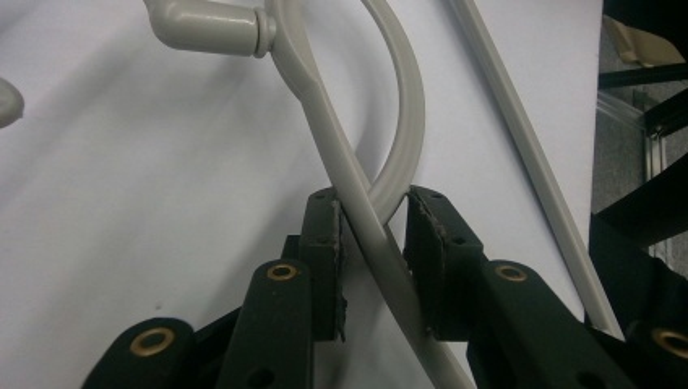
distance from camera to the spot at <374, 263>: 8.9 cm
the spot at <283, 38> depth from viewpoint: 9.0 cm
camera depth of the spot at <43, 250>: 9.5 cm
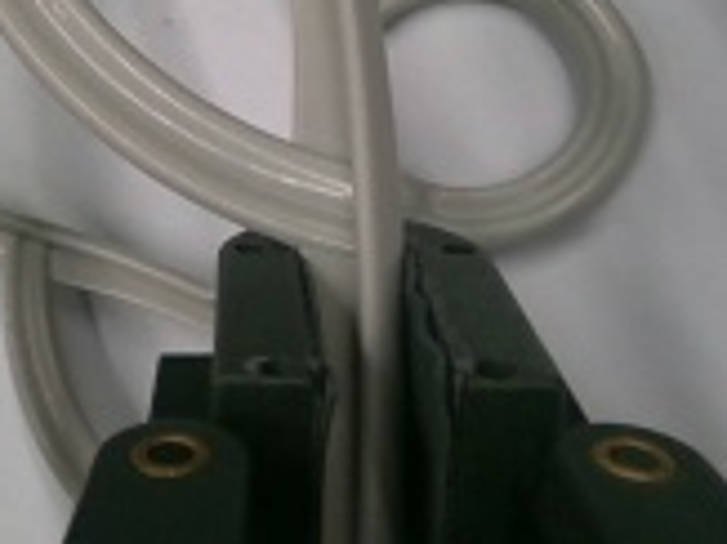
distance from camera to the spot at <243, 519>: 6.1 cm
the spot at <457, 256> depth from viewpoint: 9.5 cm
camera depth of the spot at <412, 260>: 9.4 cm
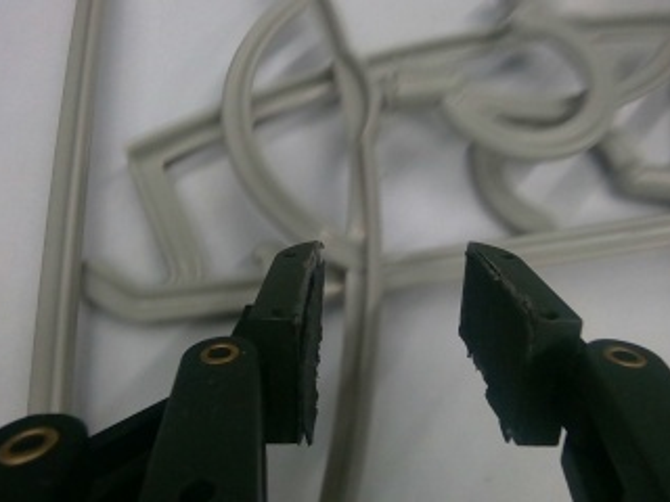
distance from camera to the spot at <93, 266>: 15.3 cm
the spot at <377, 134> depth from viewpoint: 18.1 cm
camera depth of the spot at <530, 231>: 16.3 cm
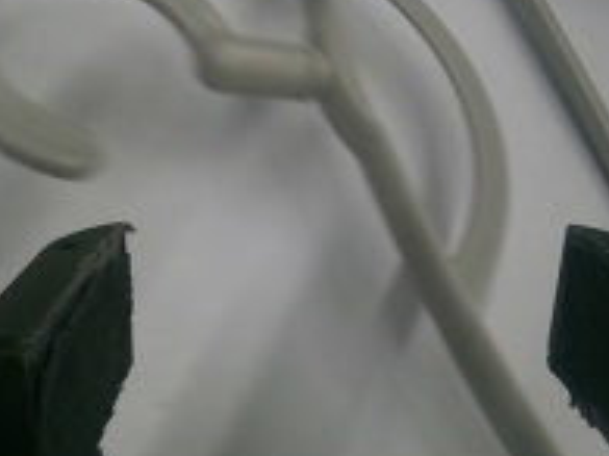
distance from camera to the spot at <182, 407>: 13.7 cm
the spot at <423, 154> depth from viewpoint: 19.1 cm
camera depth of the spot at <316, 70>: 19.0 cm
